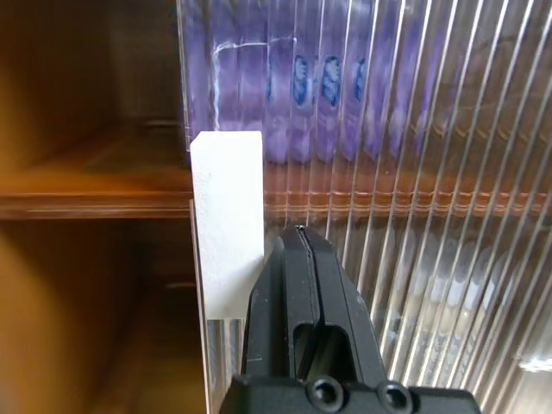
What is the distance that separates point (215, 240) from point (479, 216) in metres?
0.126

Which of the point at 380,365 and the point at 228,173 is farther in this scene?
the point at 228,173

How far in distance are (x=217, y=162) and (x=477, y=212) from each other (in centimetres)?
12.6

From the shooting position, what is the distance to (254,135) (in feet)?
0.303

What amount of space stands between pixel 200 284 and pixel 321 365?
0.046 metres

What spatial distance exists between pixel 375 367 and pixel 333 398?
12 mm

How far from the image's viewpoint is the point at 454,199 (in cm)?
15.2

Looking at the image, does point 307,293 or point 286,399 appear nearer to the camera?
point 286,399

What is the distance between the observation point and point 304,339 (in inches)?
2.64

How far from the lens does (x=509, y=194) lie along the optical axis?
0.492 ft

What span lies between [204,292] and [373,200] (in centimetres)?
8.7

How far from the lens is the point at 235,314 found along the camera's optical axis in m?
0.102

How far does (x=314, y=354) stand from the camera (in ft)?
0.227

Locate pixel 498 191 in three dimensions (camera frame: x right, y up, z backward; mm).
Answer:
(100, 8, -150)

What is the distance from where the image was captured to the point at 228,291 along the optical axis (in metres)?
0.099

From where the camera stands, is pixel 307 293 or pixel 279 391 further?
pixel 307 293

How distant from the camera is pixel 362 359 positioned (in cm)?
6.2

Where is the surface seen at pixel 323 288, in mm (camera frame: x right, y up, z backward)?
(10, -17, -74)

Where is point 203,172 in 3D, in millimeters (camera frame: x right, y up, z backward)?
(-19, 9, -90)

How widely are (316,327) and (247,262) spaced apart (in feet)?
0.113

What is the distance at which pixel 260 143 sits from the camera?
0.293ft
